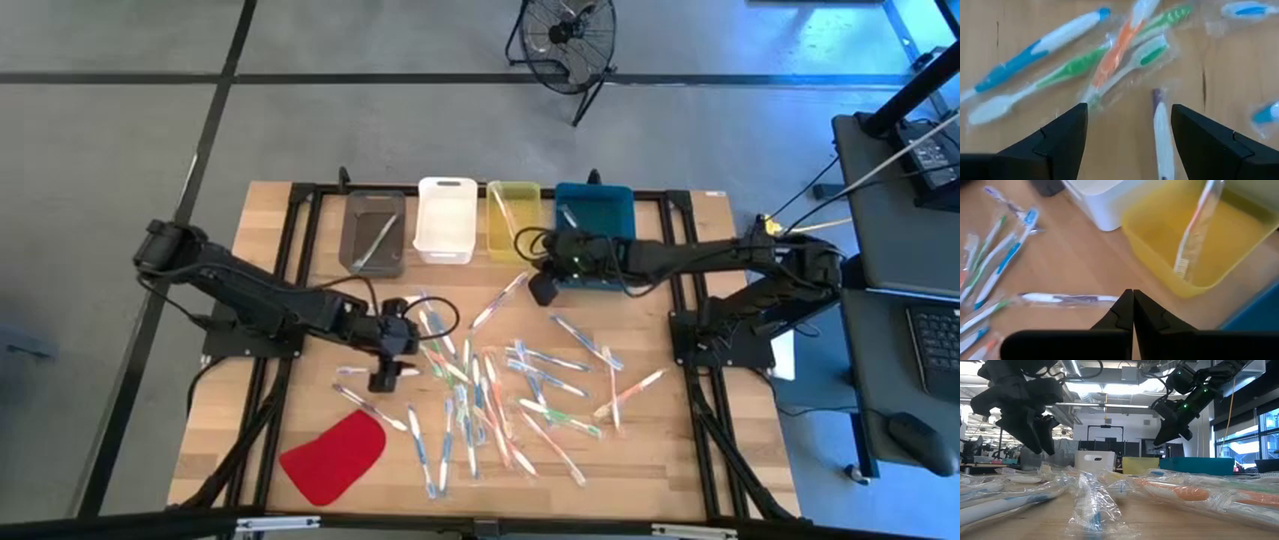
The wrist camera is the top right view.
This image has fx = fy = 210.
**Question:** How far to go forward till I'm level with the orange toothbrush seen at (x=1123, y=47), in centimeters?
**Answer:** 5.7

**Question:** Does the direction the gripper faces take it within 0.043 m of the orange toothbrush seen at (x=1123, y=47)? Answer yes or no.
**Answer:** Yes.

